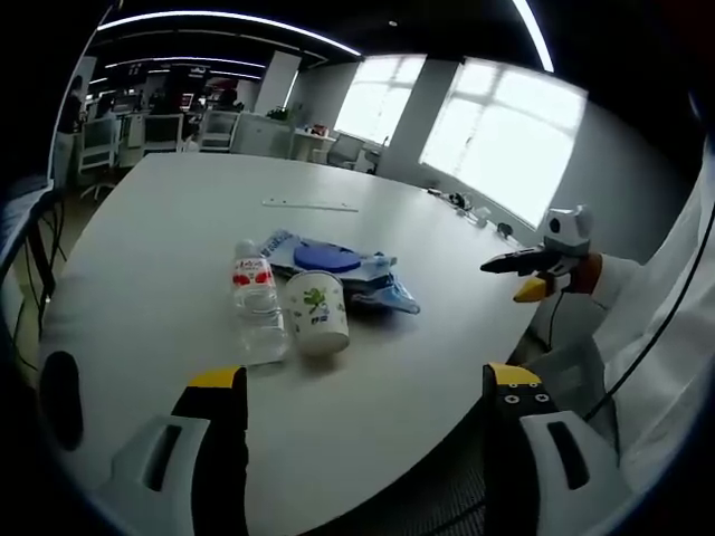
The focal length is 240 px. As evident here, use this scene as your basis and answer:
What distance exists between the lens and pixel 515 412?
0.199 ft

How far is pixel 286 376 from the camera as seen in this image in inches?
8.43

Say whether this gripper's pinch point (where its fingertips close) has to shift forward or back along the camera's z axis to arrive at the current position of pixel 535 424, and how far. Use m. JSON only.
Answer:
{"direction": "back", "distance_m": 0.074}

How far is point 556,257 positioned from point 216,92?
21.763ft

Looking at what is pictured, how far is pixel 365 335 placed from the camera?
1.001 feet

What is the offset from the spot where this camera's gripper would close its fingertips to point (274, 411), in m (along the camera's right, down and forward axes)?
(-0.082, 0.085, 0.053)

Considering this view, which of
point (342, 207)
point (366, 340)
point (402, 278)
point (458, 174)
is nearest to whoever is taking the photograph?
point (366, 340)

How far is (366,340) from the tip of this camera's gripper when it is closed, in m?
0.181

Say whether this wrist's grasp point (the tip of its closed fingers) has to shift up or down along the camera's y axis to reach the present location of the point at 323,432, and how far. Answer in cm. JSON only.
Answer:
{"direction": "down", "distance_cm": 10.5}

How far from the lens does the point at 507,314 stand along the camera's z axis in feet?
1.645

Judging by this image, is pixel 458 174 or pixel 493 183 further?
pixel 458 174

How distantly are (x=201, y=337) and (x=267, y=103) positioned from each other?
6.032 metres

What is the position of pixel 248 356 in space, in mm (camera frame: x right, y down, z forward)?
(-119, 94, 208)

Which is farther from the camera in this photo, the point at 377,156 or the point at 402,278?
the point at 377,156

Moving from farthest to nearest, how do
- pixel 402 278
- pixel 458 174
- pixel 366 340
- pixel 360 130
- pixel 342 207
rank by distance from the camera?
pixel 360 130, pixel 458 174, pixel 342 207, pixel 402 278, pixel 366 340

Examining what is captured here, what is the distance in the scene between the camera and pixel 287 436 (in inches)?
6.35

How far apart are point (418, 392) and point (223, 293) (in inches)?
10.88

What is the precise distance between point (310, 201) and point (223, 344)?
50.7 centimetres

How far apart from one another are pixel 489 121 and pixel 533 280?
2783mm

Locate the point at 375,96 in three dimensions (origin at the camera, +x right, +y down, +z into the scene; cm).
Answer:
(19.3, -292.6, 332.2)

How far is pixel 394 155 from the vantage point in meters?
3.156

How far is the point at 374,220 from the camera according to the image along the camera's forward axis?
2.274 feet

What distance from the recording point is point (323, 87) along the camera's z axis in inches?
169.87

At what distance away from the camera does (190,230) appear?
340 millimetres

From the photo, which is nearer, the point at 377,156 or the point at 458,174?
the point at 458,174

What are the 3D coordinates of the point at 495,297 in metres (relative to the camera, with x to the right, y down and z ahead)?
(0.345, 0.085, 0.552)

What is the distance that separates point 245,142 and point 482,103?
2.614 meters
